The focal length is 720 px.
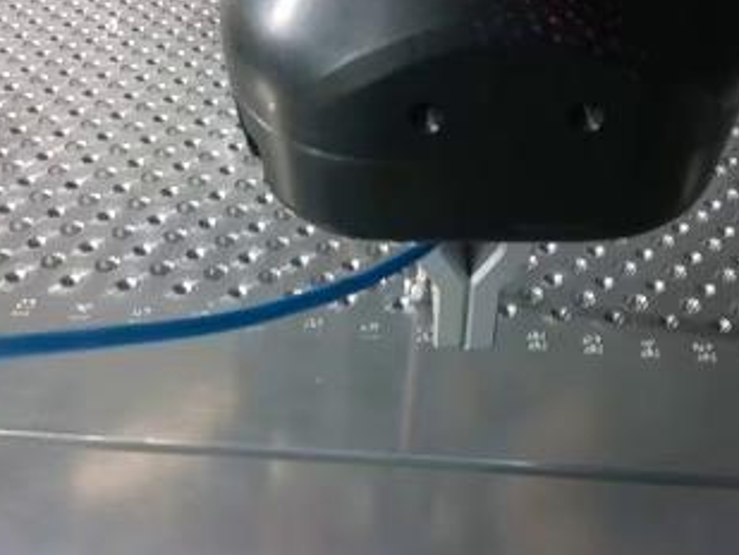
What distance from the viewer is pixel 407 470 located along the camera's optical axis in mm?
213

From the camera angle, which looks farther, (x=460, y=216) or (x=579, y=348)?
(x=579, y=348)

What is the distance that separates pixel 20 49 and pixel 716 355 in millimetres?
383

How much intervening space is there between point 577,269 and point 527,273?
0.02 meters

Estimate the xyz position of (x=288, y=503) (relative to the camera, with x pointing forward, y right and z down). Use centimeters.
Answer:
(20.3, -2.3, 6.3)

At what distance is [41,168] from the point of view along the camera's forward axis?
1.069ft

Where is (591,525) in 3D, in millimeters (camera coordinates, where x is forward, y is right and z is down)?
(200, 63, 70)

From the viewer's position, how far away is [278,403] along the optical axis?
0.23m

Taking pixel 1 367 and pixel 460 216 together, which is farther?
pixel 1 367

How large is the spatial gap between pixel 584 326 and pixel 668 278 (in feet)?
0.16

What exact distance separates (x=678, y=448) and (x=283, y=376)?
5.02 inches

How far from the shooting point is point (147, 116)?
0.36 meters

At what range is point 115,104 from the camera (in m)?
0.37

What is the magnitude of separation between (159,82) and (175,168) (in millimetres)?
80

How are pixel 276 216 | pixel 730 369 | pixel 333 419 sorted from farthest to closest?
1. pixel 276 216
2. pixel 730 369
3. pixel 333 419

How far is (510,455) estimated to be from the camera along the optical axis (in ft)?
0.71

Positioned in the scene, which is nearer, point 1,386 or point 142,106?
point 1,386

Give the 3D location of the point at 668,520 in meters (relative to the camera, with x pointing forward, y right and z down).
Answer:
(0.202, 0.085, 0.069)

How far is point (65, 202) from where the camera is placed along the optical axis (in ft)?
1.01

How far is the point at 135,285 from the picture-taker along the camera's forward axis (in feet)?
0.89

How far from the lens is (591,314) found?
0.27 m

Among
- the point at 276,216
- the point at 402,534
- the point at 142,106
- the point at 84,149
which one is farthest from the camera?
the point at 142,106

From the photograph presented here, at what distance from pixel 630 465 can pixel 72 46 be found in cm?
36.7
